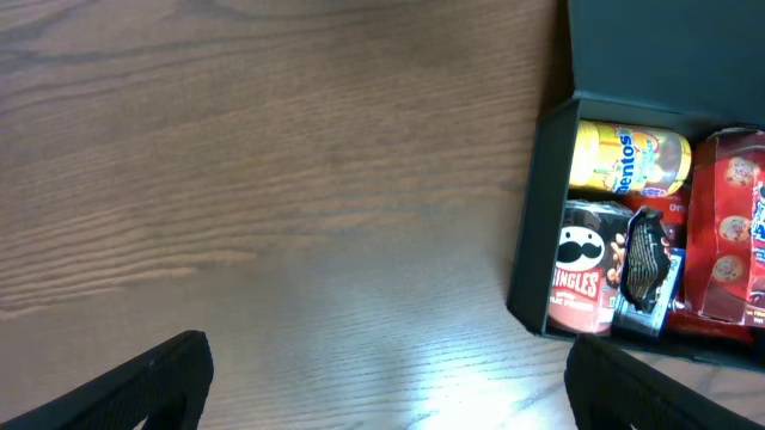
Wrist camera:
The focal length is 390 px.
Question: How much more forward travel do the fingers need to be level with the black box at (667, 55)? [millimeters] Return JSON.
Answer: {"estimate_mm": 249}

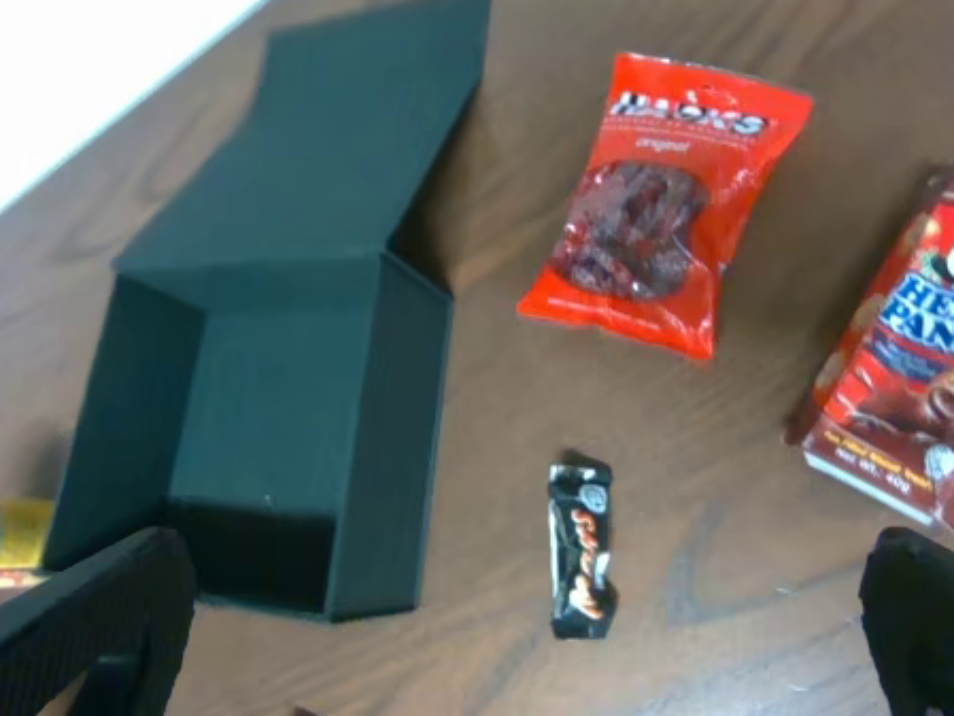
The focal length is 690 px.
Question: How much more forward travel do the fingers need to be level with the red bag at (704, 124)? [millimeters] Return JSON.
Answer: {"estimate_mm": 310}

